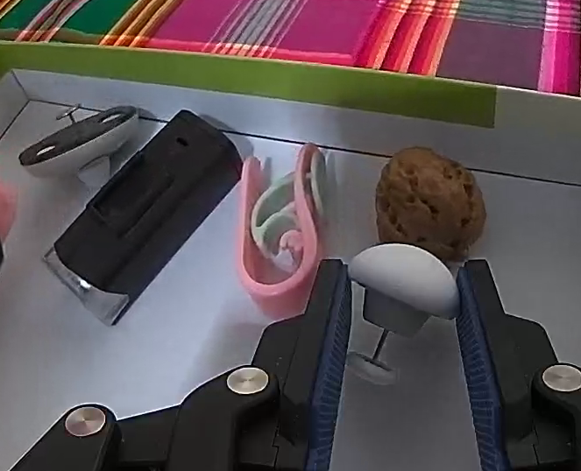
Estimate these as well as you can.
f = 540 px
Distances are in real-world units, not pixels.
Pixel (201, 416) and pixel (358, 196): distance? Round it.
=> approximately 9 cm
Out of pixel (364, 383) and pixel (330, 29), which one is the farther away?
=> pixel (330, 29)
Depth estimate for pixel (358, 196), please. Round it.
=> approximately 16 cm
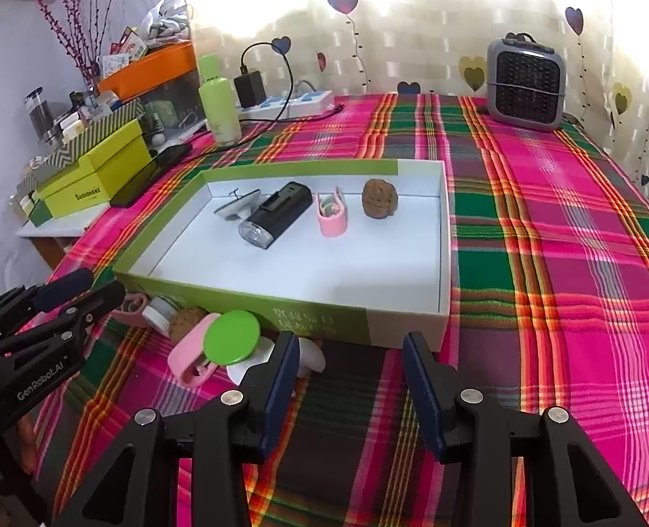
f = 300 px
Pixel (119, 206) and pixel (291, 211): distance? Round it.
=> approximately 32 cm
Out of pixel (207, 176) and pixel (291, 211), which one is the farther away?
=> pixel (207, 176)
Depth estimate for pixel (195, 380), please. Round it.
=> approximately 16 cm
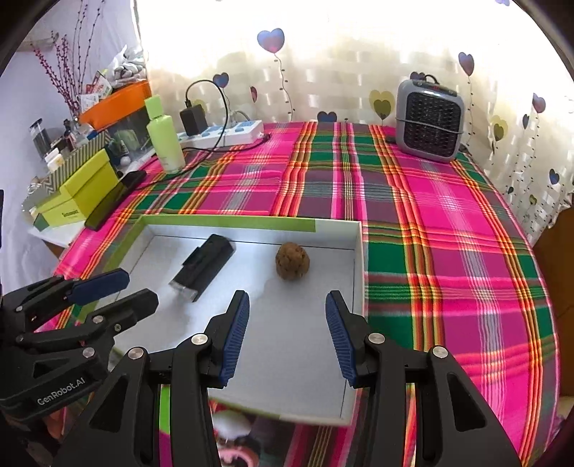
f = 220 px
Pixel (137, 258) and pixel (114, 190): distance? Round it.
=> approximately 25 cm
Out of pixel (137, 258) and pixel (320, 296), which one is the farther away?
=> pixel (137, 258)
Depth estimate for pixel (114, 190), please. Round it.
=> approximately 35 cm
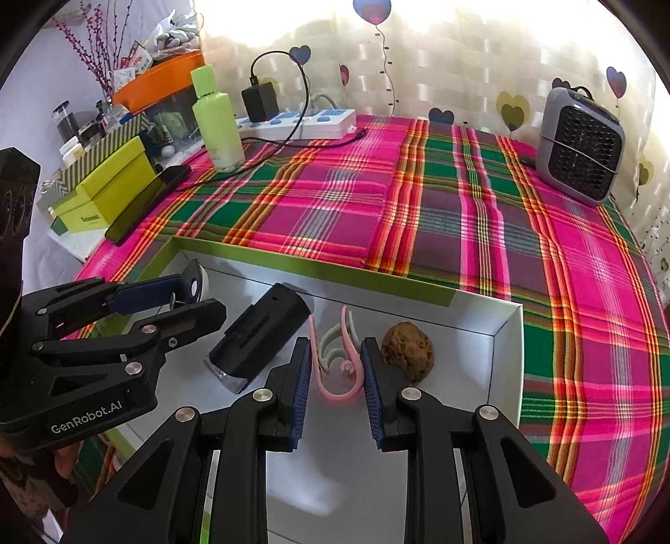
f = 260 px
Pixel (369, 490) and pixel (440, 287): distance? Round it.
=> approximately 11 cm
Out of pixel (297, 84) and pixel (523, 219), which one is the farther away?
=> pixel (297, 84)
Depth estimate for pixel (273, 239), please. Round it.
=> approximately 20 cm
